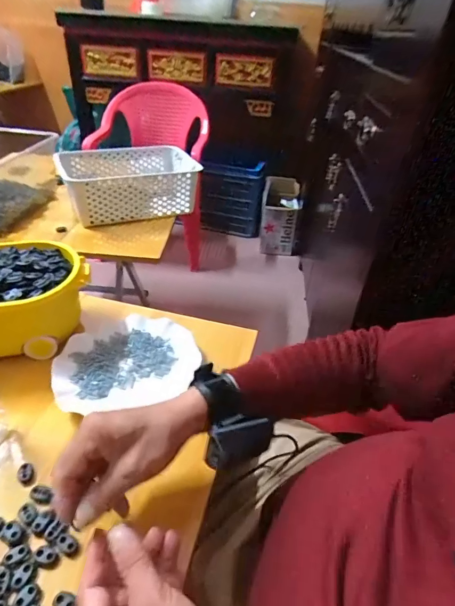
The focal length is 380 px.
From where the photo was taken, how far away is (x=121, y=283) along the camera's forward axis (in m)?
1.336

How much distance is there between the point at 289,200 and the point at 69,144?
3.429 ft

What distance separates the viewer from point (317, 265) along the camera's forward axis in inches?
71.36

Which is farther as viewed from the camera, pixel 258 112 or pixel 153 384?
pixel 258 112

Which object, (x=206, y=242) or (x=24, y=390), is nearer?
(x=24, y=390)

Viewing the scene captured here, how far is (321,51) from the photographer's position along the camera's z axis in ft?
4.591

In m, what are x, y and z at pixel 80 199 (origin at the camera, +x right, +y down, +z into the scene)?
(-0.311, -0.219, 0.815)

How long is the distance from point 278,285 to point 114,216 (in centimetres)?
96.3

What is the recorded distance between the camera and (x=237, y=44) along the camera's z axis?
1.379 m

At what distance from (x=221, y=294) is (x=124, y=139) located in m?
0.822

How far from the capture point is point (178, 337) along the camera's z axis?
551 mm

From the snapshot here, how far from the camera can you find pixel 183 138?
1658 millimetres

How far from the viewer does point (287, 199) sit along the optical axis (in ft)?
5.757

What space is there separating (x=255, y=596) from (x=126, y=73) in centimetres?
178.8

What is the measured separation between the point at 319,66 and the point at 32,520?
5.488ft

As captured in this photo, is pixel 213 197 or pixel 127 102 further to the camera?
pixel 213 197

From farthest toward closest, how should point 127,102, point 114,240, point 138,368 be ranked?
point 127,102 > point 114,240 > point 138,368

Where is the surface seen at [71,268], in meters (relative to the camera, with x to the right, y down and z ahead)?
(-0.216, -0.048, 0.533)

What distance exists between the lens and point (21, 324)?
489 mm

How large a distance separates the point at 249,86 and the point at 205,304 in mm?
935

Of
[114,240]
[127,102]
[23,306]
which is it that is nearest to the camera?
[23,306]

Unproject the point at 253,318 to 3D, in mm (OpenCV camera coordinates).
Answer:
(112, 65, 1636)

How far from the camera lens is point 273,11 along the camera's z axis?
204.9 centimetres
